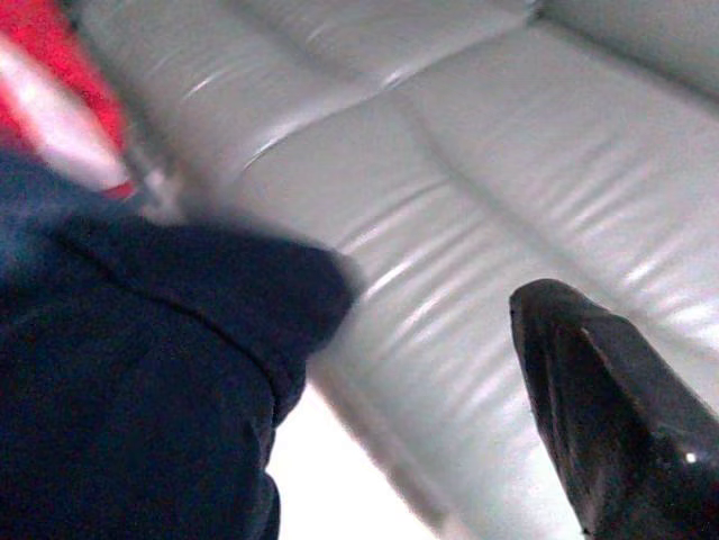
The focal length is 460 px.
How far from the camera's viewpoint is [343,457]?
26.66 inches

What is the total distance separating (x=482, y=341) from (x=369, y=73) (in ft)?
1.190

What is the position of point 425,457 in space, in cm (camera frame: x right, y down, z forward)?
(5.0, 14.8, 34.8)

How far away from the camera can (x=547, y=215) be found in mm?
427

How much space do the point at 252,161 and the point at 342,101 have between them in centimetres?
13.2

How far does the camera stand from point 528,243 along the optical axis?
0.419m

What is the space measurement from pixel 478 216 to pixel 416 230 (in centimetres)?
6.5

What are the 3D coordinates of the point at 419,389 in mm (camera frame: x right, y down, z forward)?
(46, 96, 351)

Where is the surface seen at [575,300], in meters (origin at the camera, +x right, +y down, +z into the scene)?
(0.040, 0.007, 0.083)

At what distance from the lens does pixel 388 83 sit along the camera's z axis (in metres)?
0.544

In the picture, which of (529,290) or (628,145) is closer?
(529,290)

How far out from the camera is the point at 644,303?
1.253 ft

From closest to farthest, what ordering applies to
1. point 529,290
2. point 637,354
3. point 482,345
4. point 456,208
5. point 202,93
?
point 637,354 < point 529,290 < point 482,345 < point 456,208 < point 202,93

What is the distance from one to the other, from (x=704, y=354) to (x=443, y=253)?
0.219 m

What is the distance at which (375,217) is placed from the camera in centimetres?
42.0

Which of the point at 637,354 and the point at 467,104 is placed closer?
the point at 637,354

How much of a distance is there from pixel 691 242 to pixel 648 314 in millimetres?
83

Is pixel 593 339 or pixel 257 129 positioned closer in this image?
pixel 593 339

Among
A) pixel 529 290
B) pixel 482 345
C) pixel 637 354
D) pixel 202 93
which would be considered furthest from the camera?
pixel 202 93

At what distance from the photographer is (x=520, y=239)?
422mm

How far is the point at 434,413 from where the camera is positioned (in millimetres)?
343

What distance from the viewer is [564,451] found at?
7.9cm

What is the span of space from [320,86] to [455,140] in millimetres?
174
